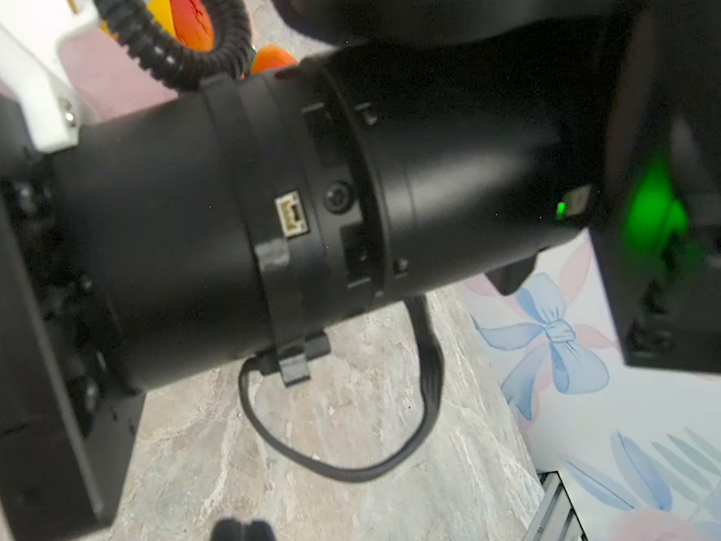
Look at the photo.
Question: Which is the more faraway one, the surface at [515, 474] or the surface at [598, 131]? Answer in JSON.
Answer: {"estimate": "surface at [515, 474]"}

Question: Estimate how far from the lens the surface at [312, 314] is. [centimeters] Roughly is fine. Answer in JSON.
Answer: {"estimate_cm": 11}

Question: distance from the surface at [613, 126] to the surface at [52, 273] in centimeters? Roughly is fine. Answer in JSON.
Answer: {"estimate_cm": 10}

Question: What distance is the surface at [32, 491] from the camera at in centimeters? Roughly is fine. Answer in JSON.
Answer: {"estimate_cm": 7}

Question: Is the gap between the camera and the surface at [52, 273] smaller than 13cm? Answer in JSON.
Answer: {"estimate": true}

